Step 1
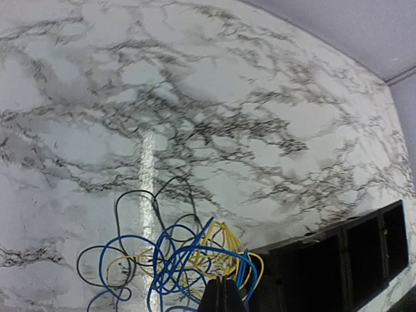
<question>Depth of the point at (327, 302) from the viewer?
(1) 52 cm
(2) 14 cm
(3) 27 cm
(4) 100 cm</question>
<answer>3</answer>
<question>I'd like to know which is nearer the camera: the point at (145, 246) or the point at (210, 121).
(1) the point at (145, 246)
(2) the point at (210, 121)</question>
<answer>1</answer>
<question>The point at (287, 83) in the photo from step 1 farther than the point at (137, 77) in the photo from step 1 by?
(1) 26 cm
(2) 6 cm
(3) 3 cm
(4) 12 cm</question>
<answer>4</answer>
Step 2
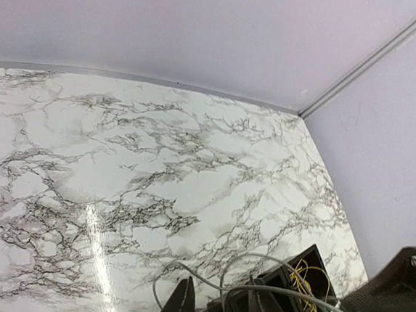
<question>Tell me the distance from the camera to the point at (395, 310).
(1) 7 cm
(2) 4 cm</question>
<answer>1</answer>
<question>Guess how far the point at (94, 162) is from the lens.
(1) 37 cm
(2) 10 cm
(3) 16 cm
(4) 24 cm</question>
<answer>1</answer>
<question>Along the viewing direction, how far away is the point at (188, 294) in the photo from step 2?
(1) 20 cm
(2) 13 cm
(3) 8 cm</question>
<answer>3</answer>
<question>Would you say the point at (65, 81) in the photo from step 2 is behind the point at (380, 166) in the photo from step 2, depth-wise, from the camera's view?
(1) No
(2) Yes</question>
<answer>1</answer>
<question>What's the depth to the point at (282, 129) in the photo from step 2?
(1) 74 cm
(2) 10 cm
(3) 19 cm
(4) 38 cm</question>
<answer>1</answer>
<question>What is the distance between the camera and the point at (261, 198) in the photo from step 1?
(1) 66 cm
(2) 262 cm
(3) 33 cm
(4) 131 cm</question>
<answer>3</answer>
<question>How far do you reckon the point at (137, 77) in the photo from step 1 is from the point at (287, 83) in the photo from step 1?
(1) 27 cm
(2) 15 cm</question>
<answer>1</answer>
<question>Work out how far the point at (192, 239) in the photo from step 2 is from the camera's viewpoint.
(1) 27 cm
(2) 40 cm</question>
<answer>2</answer>
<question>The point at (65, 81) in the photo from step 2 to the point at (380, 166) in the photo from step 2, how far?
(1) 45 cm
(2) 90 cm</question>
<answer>2</answer>
